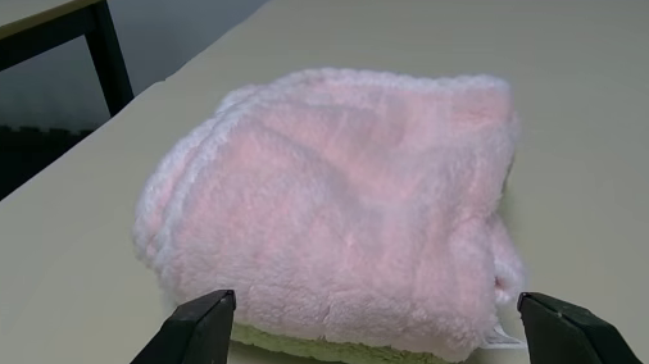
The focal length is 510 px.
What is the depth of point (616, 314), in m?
0.23
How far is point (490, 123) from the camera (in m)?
0.23
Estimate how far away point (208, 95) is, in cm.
49.6
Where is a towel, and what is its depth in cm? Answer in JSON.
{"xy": [343, 204], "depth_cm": 17.4}
